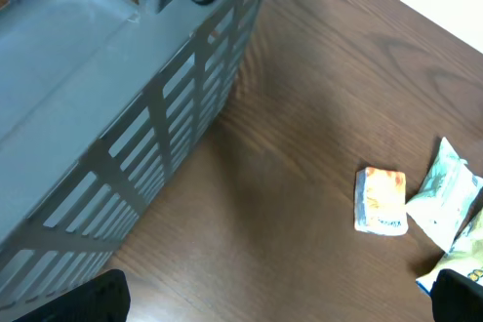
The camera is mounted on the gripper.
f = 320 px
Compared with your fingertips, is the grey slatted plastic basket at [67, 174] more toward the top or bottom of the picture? top
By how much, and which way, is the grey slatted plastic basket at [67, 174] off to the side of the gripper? 55 mm to the left
